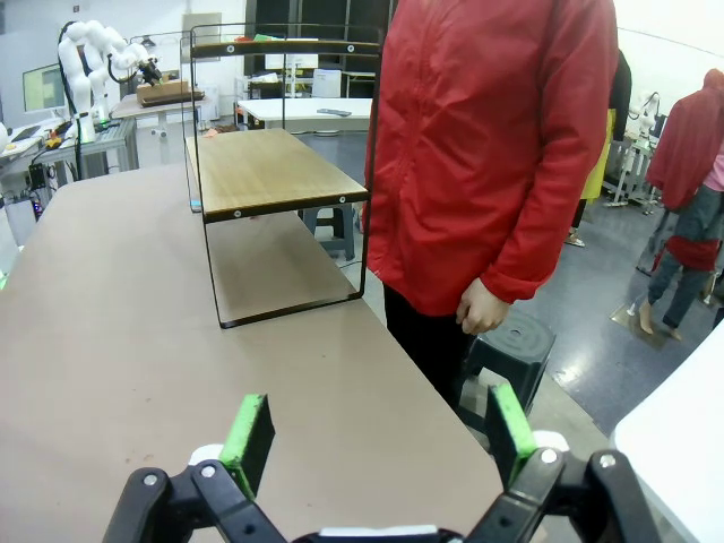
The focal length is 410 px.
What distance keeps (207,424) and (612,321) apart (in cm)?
208.3

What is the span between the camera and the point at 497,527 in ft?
0.23

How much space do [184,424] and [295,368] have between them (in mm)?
143

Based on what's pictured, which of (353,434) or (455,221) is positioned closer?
(353,434)

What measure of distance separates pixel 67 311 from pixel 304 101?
2.01 meters

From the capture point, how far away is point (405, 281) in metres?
0.74

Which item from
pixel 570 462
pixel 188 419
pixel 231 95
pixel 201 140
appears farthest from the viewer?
pixel 231 95

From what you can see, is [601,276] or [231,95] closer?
[601,276]

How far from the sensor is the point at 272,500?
12.49 inches

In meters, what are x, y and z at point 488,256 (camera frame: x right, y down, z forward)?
(0.195, -0.043, 0.616)

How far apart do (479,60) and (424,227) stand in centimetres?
28.1

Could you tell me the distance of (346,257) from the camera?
96.27 inches

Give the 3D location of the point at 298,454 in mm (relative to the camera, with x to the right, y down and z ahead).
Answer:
(-62, 163, 362)

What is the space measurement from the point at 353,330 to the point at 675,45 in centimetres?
547.6

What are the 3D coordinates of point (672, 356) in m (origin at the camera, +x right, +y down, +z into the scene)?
(1.564, 0.372, 1.617)

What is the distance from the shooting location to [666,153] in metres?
1.50

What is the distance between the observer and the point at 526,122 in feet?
1.67

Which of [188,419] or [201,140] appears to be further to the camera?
[201,140]

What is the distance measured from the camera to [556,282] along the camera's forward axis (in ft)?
7.06

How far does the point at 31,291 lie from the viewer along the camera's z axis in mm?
526

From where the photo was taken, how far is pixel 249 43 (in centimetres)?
33.8

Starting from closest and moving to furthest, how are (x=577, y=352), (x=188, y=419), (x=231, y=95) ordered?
(x=188, y=419)
(x=577, y=352)
(x=231, y=95)

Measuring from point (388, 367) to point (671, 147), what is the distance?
6.225 feet
